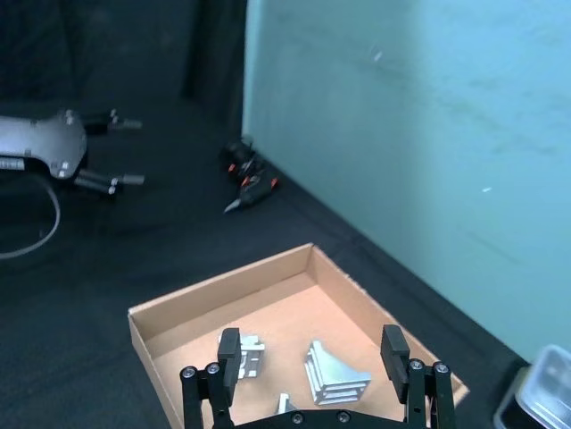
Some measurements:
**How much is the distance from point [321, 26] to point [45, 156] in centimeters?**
About 70.4 centimeters

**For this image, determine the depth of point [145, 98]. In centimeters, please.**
About 76.0 centimeters

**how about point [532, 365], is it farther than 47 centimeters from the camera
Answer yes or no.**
No

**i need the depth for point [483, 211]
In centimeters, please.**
About 62.2 centimeters

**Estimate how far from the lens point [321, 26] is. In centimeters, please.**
About 81.4 centimeters

